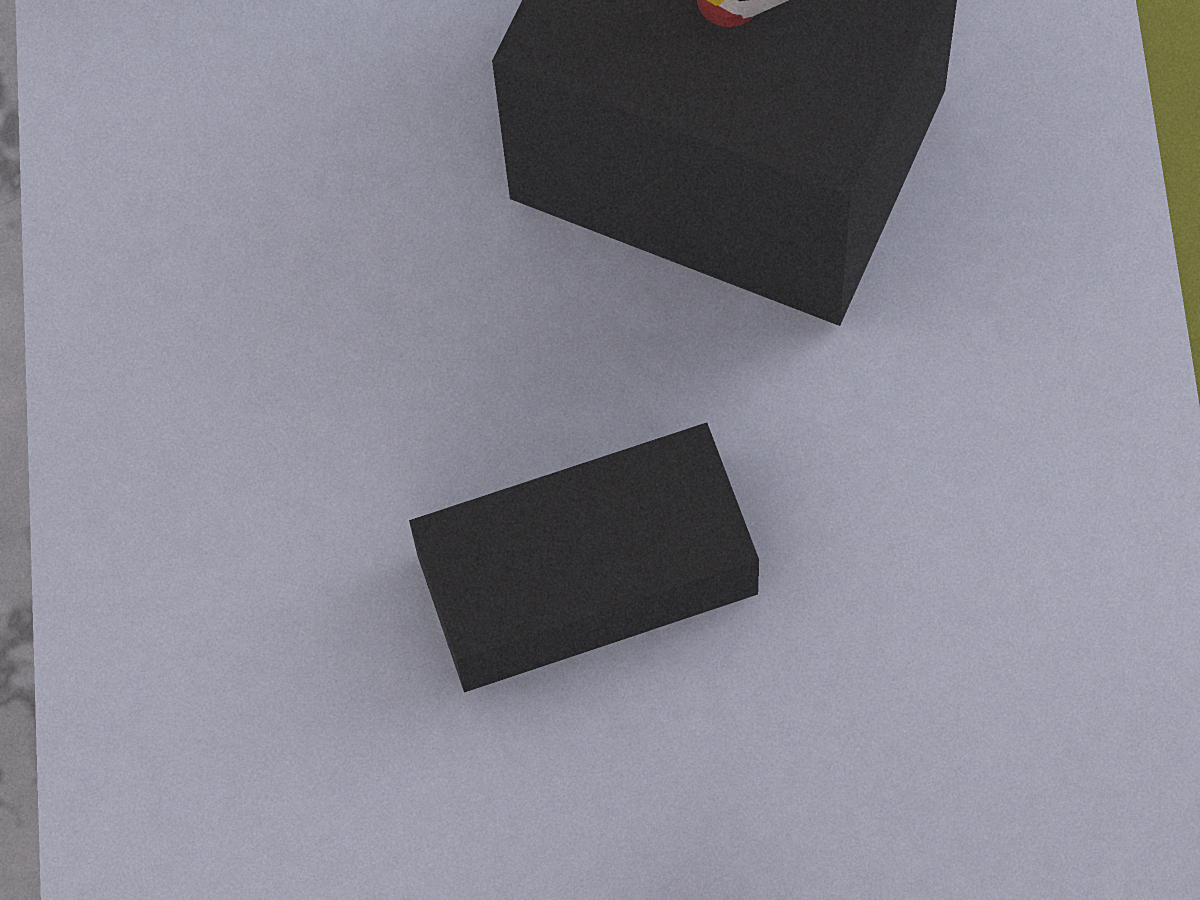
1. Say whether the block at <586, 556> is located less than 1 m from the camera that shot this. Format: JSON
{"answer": true}
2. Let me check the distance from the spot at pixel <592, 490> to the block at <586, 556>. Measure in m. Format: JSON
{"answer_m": 0.017}
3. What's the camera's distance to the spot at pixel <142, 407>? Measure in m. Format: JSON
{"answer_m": 0.913}
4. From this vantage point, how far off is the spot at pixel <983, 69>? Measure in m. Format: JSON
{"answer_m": 0.941}
